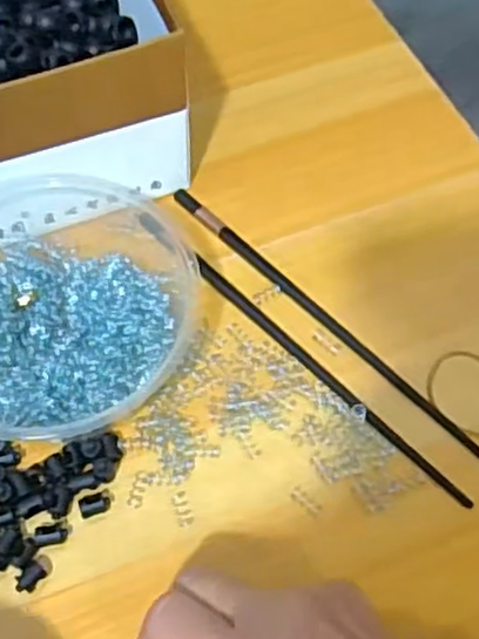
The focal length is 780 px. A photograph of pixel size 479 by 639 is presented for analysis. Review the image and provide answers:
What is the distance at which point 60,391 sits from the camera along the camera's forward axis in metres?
0.367

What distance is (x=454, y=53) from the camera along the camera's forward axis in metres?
0.842

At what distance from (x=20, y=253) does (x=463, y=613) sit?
285 millimetres

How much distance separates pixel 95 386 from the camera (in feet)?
1.211

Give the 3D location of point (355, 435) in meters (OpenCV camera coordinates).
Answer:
(0.058, 0.059, 0.392)

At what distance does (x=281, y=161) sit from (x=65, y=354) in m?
0.191

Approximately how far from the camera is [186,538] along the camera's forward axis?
1.187 feet

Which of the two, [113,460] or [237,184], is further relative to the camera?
[237,184]

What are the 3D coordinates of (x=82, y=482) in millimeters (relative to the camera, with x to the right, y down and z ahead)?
(-76, 79, 371)

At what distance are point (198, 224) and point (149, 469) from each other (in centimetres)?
15.1

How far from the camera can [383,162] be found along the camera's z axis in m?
0.488

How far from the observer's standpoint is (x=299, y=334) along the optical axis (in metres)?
0.421

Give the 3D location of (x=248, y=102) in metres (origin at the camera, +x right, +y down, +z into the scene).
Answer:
(0.005, -0.140, 0.511)

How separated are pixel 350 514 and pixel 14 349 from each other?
18.3cm

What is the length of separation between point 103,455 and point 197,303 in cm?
10.2

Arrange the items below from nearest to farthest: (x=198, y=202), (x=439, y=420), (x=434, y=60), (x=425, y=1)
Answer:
(x=439, y=420)
(x=198, y=202)
(x=425, y=1)
(x=434, y=60)

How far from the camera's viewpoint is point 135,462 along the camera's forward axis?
38.0 centimetres

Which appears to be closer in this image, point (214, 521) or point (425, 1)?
point (214, 521)

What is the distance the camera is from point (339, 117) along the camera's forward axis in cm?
50.7

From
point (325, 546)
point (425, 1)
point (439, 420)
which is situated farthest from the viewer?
point (425, 1)

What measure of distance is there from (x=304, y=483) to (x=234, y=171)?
200mm

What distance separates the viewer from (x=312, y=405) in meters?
0.399

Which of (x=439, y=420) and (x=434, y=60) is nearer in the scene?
(x=439, y=420)
